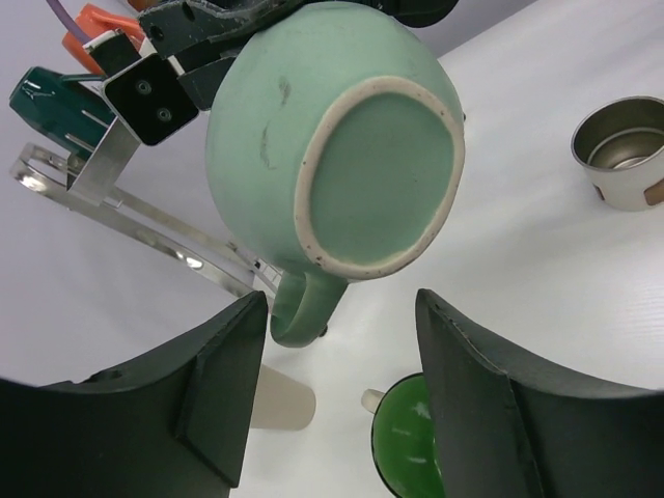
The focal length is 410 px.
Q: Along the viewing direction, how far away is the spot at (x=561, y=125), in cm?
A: 48.9 cm.
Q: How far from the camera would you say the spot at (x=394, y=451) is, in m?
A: Maybe 0.361 m.
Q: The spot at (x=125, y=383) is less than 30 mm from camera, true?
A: nope
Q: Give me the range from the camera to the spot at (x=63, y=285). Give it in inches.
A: Around 22.2 in.
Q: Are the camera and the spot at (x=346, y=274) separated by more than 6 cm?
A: yep
